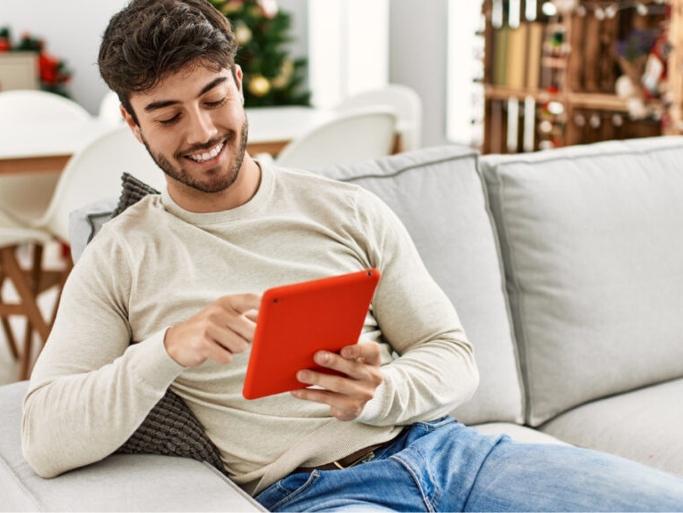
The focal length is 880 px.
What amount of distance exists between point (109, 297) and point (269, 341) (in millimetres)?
354

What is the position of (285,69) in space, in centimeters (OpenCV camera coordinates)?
(-33, -109, 516)

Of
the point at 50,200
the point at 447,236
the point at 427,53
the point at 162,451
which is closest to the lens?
the point at 162,451

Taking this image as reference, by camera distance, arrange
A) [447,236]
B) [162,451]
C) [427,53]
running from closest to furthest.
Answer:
[162,451], [447,236], [427,53]

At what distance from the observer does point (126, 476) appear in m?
1.09

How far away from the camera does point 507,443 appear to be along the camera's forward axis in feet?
4.09

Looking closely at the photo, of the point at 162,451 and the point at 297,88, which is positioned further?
the point at 297,88

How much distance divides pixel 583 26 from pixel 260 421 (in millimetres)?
2816

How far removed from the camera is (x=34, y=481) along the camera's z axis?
1.09 metres

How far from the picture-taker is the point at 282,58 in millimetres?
5105

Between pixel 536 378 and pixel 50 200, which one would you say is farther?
pixel 50 200

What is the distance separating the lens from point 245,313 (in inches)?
39.5

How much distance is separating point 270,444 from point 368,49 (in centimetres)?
466

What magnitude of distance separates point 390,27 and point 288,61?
0.66 metres

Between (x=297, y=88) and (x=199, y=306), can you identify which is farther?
(x=297, y=88)

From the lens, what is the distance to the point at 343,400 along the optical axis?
1.07m

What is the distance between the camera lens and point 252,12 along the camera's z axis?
4.94 m

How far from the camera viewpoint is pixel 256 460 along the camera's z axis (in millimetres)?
1206

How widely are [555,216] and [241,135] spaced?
0.70 m

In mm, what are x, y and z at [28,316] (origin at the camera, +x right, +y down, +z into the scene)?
(-971, 186, 2722)

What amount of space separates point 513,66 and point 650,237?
2451 mm

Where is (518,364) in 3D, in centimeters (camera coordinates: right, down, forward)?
(33, 20, 166)

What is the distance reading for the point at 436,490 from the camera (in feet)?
3.84
